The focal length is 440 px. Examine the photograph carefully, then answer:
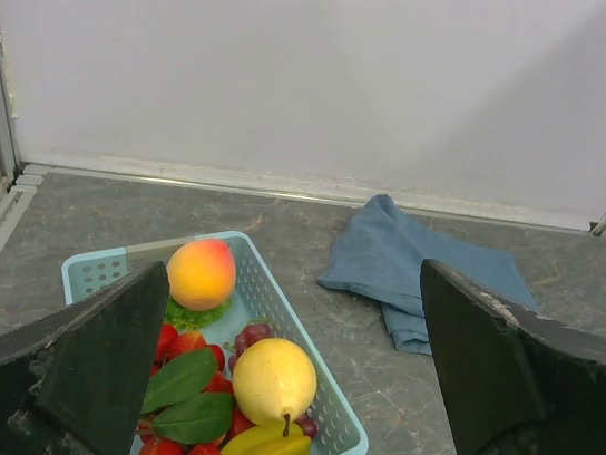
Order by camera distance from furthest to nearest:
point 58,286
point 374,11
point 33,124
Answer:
point 33,124
point 374,11
point 58,286

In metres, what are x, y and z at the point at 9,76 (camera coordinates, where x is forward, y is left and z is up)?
(0.631, 0.439, 0.225)

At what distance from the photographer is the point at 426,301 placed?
0.142m

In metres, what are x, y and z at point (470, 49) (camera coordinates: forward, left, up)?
(0.690, -0.270, 0.286)

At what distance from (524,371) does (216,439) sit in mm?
342

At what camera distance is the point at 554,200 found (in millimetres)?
925

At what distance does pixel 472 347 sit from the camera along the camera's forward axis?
0.105 m

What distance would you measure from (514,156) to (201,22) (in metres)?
0.620

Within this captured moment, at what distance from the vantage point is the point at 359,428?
1.250 feet

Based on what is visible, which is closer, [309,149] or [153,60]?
[153,60]

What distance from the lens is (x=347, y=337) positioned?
564 mm

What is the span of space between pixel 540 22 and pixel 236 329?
0.655 meters

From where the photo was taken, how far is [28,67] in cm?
62.8

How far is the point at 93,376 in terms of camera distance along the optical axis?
0.309ft

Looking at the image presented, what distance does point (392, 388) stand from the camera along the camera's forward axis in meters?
0.521

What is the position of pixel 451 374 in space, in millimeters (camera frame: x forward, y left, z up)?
(120, -40, -40)

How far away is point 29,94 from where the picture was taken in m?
0.653

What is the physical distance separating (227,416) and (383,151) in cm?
55.7

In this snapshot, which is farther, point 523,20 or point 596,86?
point 596,86

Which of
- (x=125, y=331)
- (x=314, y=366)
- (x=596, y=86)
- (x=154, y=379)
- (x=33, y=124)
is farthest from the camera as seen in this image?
(x=596, y=86)

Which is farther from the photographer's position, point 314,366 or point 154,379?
point 314,366

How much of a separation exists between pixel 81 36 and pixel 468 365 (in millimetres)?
690

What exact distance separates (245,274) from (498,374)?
0.472 meters
